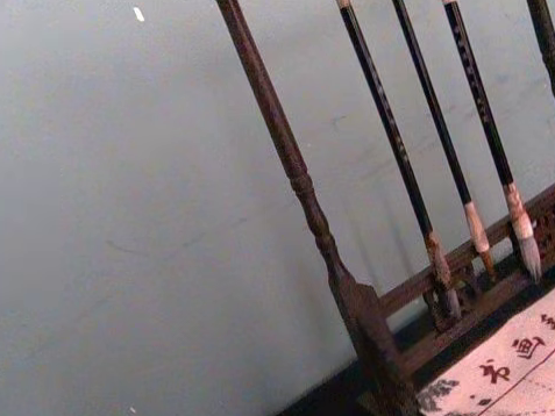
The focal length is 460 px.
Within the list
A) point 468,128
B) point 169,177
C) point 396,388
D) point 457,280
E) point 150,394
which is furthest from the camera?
point 468,128

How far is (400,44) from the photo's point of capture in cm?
39.3

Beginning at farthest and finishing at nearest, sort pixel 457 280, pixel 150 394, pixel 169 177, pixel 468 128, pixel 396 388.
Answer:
1. pixel 468 128
2. pixel 150 394
3. pixel 169 177
4. pixel 457 280
5. pixel 396 388

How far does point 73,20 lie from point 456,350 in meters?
0.34

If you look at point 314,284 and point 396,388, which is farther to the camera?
point 314,284

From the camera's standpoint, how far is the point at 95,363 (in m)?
0.37

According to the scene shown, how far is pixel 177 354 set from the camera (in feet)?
1.28

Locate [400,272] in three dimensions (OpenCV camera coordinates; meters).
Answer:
(0.121, 0.063, 0.447)

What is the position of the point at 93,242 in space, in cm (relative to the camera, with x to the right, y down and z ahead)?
(-13.8, 2.6, 34.7)

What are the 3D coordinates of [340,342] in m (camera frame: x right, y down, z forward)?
(0.061, 0.130, 0.442)

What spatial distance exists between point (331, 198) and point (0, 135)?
256mm

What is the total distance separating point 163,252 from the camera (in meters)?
0.37

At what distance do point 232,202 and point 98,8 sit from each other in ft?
0.55

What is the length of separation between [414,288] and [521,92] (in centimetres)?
27.8

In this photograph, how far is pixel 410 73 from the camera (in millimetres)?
403

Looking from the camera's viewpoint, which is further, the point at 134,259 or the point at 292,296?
the point at 292,296

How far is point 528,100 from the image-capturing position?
454 millimetres

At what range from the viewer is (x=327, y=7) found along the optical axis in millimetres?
365

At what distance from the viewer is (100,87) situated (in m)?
0.33

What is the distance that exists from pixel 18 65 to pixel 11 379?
232 millimetres

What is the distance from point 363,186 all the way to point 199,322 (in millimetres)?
187

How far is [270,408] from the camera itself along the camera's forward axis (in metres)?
0.43
